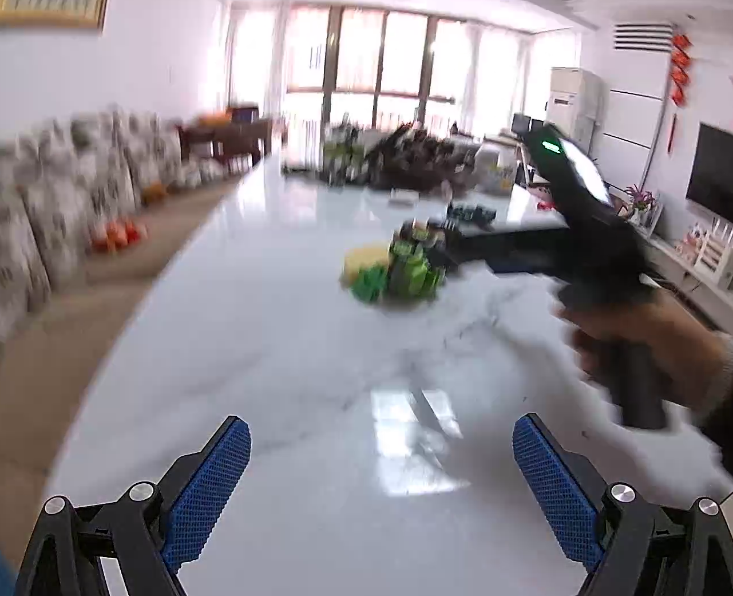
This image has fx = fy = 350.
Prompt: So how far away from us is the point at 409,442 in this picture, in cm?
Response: 20 centimetres

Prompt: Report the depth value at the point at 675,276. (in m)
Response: 2.04 metres

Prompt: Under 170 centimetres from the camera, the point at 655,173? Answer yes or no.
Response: No

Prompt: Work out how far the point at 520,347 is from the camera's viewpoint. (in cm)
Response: 29 centimetres

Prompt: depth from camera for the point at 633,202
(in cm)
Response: 245 centimetres

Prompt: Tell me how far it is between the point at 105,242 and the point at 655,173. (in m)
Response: 3.84 metres

